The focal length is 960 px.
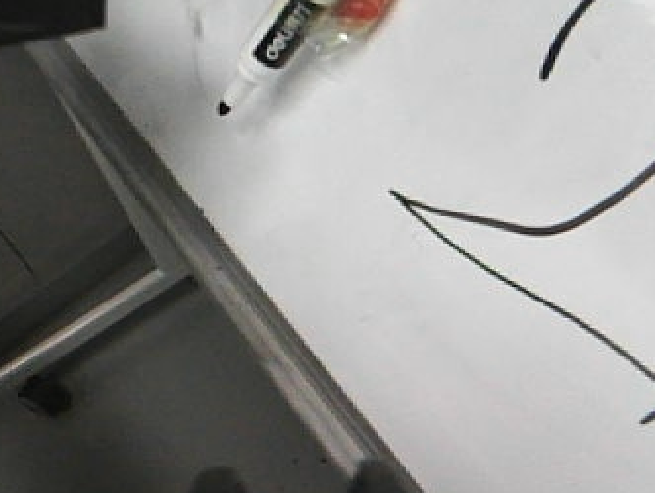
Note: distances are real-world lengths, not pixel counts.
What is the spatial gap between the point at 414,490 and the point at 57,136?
3.145 feet

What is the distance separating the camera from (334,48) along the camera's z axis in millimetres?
306

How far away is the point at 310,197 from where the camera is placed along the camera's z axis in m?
0.321

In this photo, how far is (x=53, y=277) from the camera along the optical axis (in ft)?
4.406

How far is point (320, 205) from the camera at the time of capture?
31.8 centimetres

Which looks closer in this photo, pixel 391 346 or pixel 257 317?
pixel 391 346

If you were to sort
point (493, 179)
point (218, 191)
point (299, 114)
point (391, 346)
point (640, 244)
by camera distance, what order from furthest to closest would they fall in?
point (218, 191) → point (299, 114) → point (391, 346) → point (493, 179) → point (640, 244)

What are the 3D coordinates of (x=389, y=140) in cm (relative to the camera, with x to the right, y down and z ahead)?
(1.9, -3.2, 29.4)

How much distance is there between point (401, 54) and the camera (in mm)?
290

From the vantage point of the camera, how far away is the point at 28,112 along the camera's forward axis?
3.650 ft

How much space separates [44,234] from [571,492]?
111.8 cm

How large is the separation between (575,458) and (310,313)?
0.351 feet

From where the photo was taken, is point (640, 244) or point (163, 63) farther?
point (163, 63)

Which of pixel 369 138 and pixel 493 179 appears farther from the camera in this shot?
pixel 369 138

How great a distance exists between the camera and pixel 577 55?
24.6 cm

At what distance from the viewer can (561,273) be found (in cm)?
25.0

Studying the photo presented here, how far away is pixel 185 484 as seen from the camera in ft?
4.200

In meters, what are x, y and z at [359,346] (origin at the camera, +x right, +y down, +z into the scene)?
(0.010, 0.032, 0.306)

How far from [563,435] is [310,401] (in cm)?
9.5

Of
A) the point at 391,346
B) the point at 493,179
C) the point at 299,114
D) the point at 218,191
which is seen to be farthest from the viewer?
the point at 218,191

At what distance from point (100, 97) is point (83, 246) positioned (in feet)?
3.071

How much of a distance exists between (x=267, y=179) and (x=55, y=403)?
3.720ft

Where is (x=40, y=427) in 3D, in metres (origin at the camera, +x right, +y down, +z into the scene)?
(-0.417, 0.262, 1.383)
